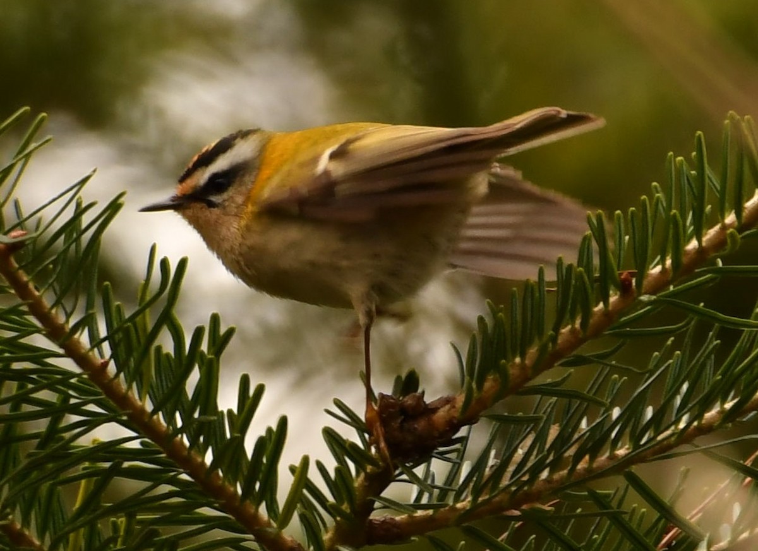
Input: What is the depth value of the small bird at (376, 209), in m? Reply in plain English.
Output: From the viewpoint of this photo, the small bird at (376, 209) is 0.262 m away.
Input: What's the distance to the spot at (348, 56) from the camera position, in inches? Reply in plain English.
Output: Measured from the camera, the spot at (348, 56) is 12.8 in away.
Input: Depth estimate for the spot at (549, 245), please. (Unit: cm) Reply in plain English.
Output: The depth of the spot at (549, 245) is 25.8 cm.
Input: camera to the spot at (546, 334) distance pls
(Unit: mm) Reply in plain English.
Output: The spot at (546, 334) appears at a camera distance of 194 mm.
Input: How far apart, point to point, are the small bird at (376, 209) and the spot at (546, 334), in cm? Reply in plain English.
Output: The spot at (546, 334) lies at a distance from the small bird at (376, 209) of about 7.5 cm.
